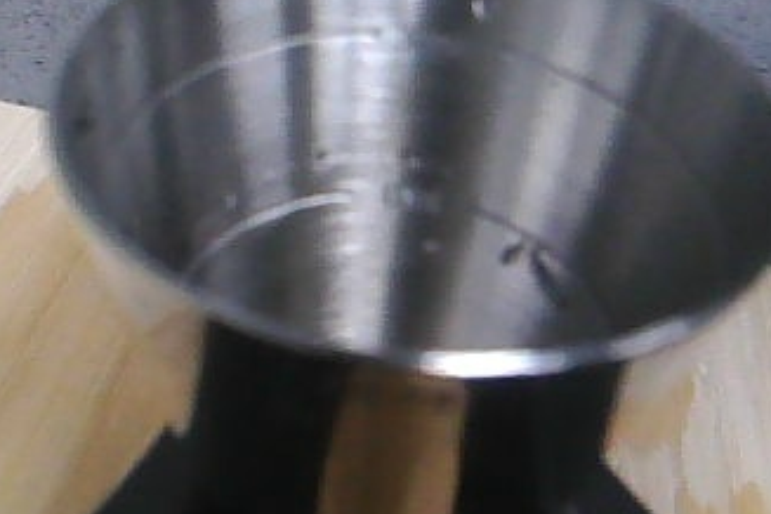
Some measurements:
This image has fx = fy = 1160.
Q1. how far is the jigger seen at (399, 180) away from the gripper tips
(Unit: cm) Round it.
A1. roughly 3 cm

